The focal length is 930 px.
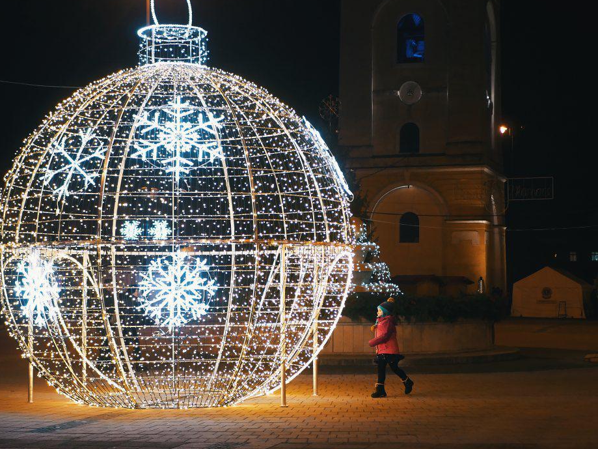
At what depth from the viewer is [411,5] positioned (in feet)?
154

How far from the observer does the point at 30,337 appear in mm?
12023

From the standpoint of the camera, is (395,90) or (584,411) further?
(395,90)

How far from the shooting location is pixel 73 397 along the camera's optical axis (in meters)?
12.4

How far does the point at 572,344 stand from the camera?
1004 inches

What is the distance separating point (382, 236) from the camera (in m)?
47.7

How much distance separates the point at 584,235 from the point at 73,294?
5327 cm

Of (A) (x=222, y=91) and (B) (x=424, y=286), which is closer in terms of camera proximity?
(A) (x=222, y=91)

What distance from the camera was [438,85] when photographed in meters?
46.6

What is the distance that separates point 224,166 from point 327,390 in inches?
188

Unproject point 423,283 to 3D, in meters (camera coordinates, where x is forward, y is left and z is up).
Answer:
(45.69, -6.11, -2.88)

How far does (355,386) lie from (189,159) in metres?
5.17

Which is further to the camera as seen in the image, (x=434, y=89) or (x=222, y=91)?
(x=434, y=89)

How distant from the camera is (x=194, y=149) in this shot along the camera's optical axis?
41.2 ft

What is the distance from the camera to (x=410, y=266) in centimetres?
4732

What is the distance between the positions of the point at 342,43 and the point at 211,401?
124 ft

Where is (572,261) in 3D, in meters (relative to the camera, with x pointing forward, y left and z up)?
(69.50, -20.44, -2.77)

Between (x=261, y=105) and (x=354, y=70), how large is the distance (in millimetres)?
35954

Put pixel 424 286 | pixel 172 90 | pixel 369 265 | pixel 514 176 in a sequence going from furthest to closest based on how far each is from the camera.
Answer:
pixel 514 176 > pixel 424 286 > pixel 369 265 > pixel 172 90

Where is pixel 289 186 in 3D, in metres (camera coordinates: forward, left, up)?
(13.25, 0.14, 0.54)

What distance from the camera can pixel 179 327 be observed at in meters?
12.4

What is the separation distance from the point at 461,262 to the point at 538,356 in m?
25.8

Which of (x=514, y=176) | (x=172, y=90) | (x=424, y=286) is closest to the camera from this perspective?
(x=172, y=90)
